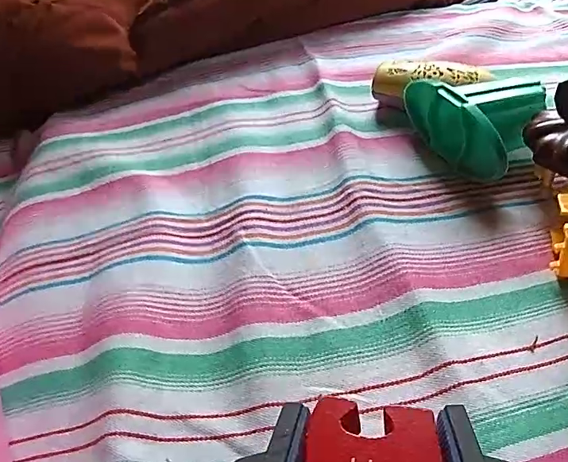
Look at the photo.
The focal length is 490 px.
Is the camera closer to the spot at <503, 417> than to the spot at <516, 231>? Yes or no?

Yes

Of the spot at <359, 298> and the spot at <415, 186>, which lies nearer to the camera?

The spot at <359, 298> is nearer.

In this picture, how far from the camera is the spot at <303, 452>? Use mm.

It's about 96 millimetres away.

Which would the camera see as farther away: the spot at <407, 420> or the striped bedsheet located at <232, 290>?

The striped bedsheet located at <232, 290> sits farther back.

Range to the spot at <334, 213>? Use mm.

The camera is 209 millimetres from the spot at <334, 213>.

